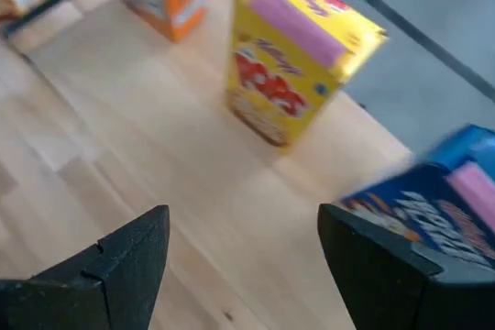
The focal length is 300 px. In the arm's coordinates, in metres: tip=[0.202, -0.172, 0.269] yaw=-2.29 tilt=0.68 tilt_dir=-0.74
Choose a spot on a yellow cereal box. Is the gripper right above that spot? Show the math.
Yellow cereal box: pixel (303, 40)
Going straight down, the gripper lands at: (229, 242)
Error right in the picture ≈ 0.031 m
Error up in the picture ≈ 0.089 m
Picture right, in the arm's axes = (cos(yaw), sin(yaw)) = (cos(-2.29), sin(-2.29)) = (-0.659, -0.752)
Picture up, in the arm's axes = (-sin(yaw), cos(yaw)) = (0.752, -0.659)
Move = error right * picture right + error up * picture up = 0.031 * (-0.659, -0.752) + 0.089 * (0.752, -0.659) = (0.046, -0.082) m
Goal = tip + move = (0.202, -0.172) + (0.046, -0.082) = (0.248, -0.254) m
Length of the move = sqrt(0.046^2 + (-0.082)^2) = 0.094 m
Lined up (within 0.02 m)? 0.094 >= 0.02, so no
